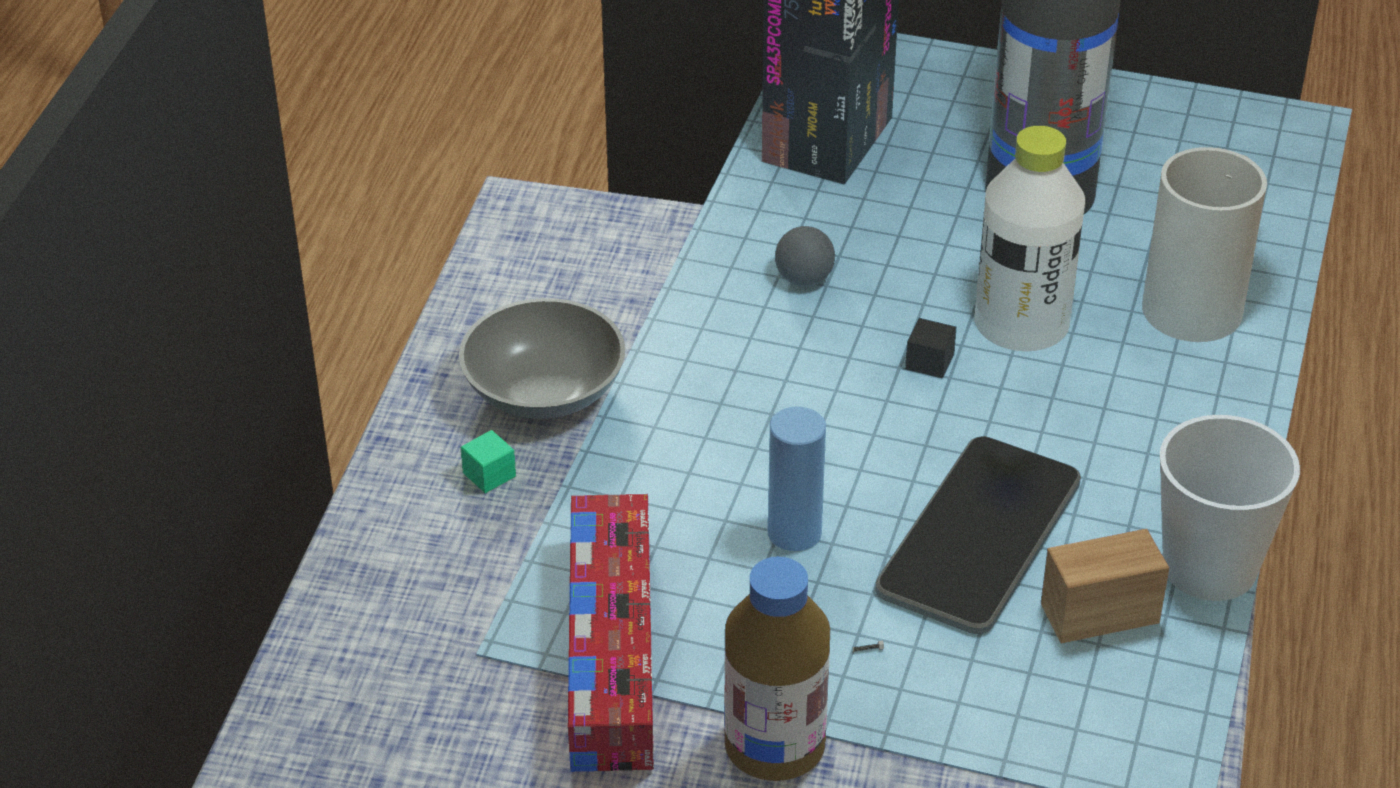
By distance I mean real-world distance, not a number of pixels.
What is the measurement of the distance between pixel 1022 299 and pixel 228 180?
54.2 cm

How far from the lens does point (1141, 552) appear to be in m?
1.40

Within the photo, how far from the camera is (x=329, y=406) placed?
2.90 metres

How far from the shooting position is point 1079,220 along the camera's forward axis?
1543 mm

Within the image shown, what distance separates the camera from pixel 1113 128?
1775 mm

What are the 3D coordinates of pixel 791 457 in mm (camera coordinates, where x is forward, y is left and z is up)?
(1411, -52, -36)

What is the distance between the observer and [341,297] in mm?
3051

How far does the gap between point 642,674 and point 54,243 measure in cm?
42.5

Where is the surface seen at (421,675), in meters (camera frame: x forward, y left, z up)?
(1.394, 0.156, -0.158)

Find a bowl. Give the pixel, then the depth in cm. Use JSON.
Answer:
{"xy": [542, 357], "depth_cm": 158.6}

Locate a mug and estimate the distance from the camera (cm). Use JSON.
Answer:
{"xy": [1203, 243], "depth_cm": 154.8}

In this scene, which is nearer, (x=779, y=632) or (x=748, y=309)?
(x=779, y=632)

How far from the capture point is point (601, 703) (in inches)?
52.14

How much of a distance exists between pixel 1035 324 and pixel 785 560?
370 millimetres

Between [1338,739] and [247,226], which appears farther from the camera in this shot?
[1338,739]

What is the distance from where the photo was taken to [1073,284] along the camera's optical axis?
62.25 inches

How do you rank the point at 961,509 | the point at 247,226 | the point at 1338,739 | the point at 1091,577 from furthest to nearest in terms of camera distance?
the point at 1338,739 > the point at 247,226 > the point at 961,509 > the point at 1091,577

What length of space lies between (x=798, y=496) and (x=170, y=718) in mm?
540

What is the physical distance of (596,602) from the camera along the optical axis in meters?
1.38
